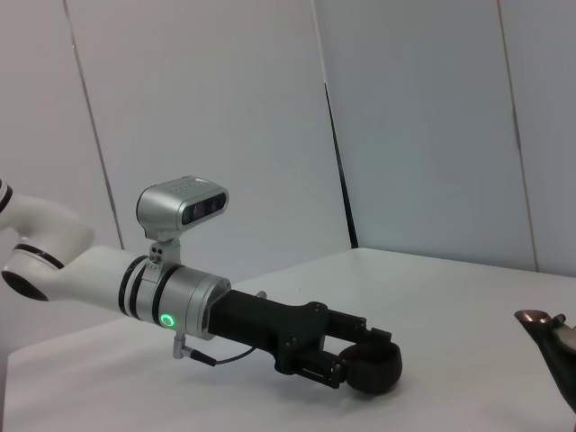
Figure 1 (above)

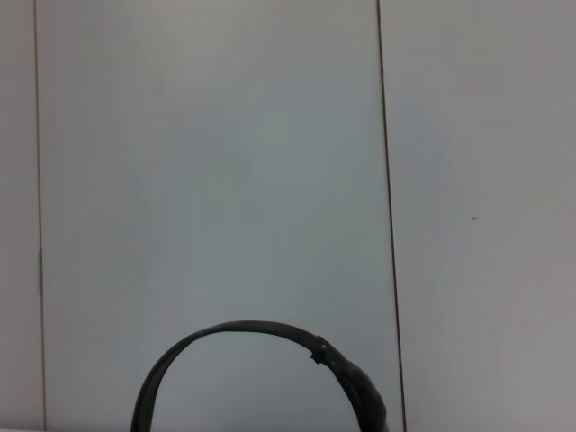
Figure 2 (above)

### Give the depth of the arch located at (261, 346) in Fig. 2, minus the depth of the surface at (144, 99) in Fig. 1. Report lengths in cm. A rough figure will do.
-26 cm

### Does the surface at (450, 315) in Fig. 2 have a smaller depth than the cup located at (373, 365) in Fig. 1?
no

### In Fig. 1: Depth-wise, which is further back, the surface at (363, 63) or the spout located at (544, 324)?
the surface at (363, 63)

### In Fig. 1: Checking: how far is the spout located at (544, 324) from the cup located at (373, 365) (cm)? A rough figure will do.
roughly 16 cm

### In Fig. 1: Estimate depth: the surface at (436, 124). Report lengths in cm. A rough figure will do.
roughly 76 cm

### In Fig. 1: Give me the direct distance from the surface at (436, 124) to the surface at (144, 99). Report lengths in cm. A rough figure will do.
roughly 43 cm

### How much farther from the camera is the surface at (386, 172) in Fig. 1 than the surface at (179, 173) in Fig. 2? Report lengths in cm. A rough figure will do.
30 cm

